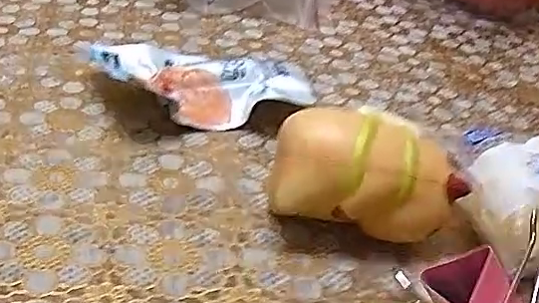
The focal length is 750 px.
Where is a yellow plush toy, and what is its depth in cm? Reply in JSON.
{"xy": [360, 175], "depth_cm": 27.6}
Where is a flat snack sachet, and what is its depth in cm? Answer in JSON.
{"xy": [202, 79], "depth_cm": 34.7}
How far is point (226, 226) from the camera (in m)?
0.30
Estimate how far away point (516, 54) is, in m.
0.50
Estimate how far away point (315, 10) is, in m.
0.46
